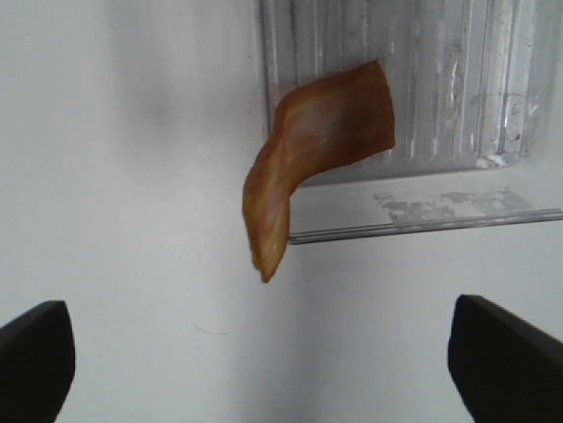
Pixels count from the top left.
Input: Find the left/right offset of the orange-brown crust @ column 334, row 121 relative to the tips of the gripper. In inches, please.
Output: Right by 1.4 in.
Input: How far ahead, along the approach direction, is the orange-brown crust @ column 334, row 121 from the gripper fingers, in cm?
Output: 11.8 cm.
